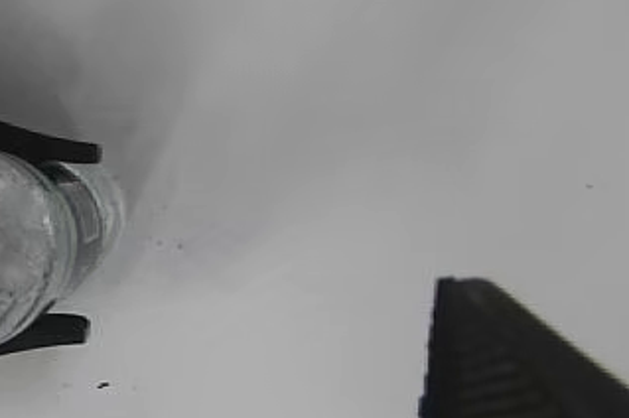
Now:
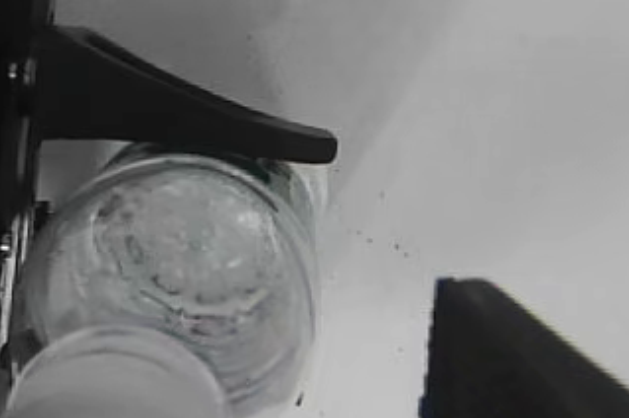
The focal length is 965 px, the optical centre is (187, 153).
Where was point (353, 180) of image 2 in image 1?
[142, 198]
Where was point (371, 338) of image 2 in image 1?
[166, 322]
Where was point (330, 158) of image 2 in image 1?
[93, 159]
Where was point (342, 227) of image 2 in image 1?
[136, 235]
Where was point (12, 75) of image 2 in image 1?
out of view
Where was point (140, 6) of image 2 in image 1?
out of view
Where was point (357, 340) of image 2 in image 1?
[156, 325]
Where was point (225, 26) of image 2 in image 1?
[37, 89]
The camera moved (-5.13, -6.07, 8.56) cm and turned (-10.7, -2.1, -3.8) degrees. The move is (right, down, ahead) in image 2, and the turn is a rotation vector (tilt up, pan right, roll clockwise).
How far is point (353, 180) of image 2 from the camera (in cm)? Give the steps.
In image 1: (142, 198)
Lens distortion: small
With the camera's turn undone = (142, 198) rotated by (10.7, 2.1, 3.8) degrees = (180, 15)
Shift in x = 180 - 353 = -173 px
Pixels from centre = 180 - 187 = -7 px
Depth = (focal length * move right - pixels from centre * move ahead) / shift = (965 * (-5.13) - (-7) * 8.56) / (-173) = (-4950.45 - (-59.92)) / (-173) = -4890.53 / (-173) = 28.3 cm
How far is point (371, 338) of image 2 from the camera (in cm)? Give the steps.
In image 1: (166, 322)
Lens distortion: small
With the camera's turn undone = (166, 322) rotated by (10.7, 2.1, 3.8) degrees = (196, 140)
Shift in y = 140 - 338 = -198 px
Pixels from centre = 140 - 153 = -13 px
Depth = (focal length * move down - pixels from centre * move ahead) / shift = (965 * (-6.07) - (-13) * 8.56) / (-198) = (-5857.55 - (-111.28)) / (-198) = -5746.27 / (-198) = 29.0 cm
